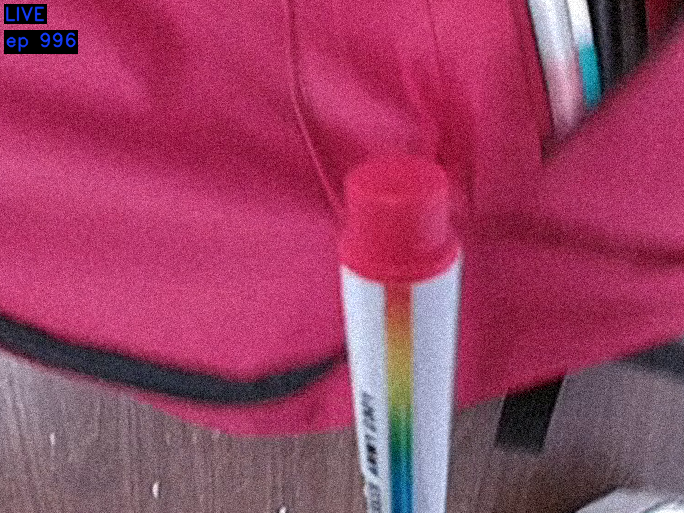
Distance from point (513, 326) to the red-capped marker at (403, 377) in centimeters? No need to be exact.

approx 15 cm

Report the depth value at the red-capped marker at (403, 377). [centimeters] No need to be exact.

6 cm, roughly.

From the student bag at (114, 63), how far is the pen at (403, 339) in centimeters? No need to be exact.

Best guess: 13 cm.

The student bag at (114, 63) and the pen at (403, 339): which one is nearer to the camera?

The pen is closer.

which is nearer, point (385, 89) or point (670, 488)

Should be point (385, 89).

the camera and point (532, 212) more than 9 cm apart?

yes

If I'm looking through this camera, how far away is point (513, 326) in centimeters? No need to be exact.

About 20 cm from the camera.

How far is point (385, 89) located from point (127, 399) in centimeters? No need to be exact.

Roughly 18 cm.

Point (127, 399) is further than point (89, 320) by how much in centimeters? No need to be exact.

Depth difference is 12 cm.

